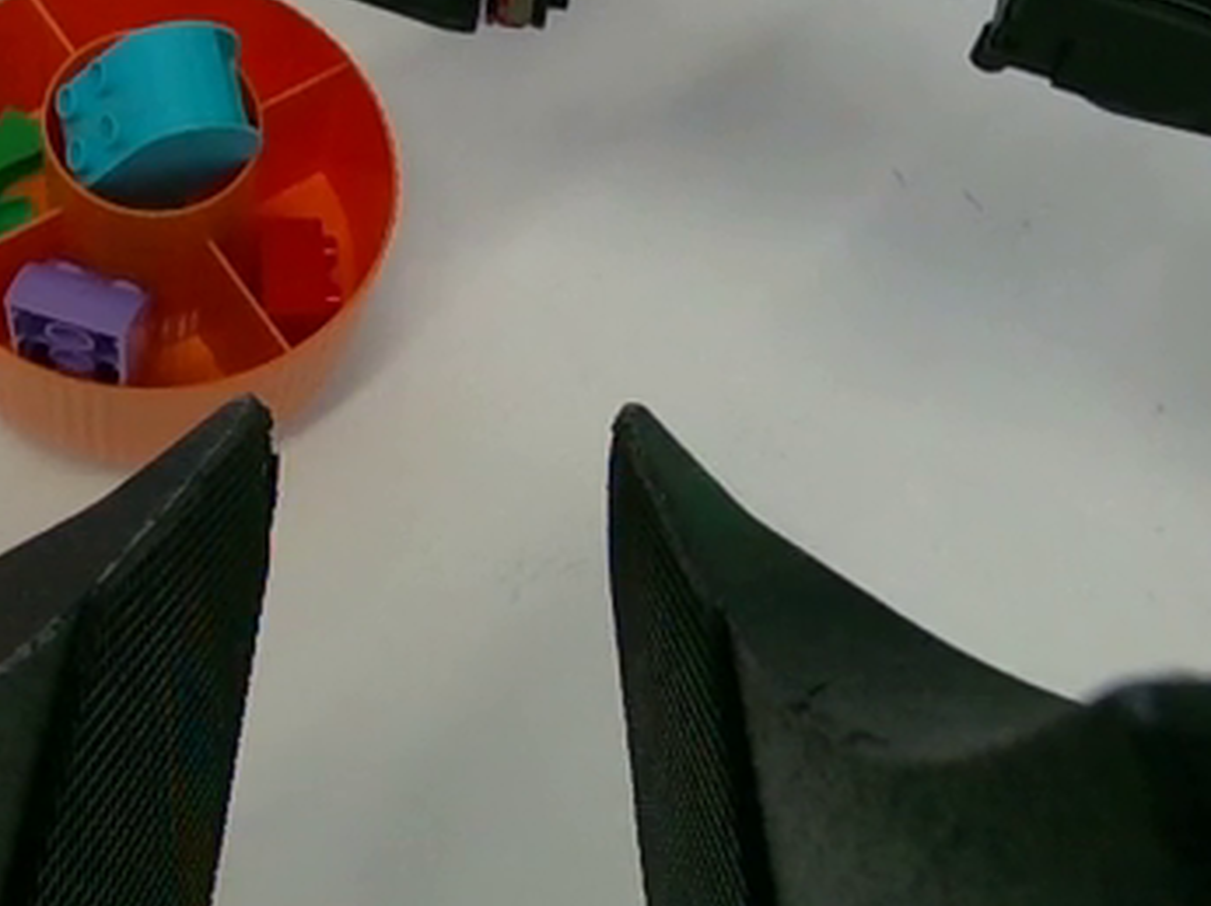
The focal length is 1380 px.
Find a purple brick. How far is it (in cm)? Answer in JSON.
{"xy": [68, 320], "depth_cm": 35.3}
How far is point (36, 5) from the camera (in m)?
0.43
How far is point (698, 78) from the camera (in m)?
0.62
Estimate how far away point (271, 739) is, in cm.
43.3
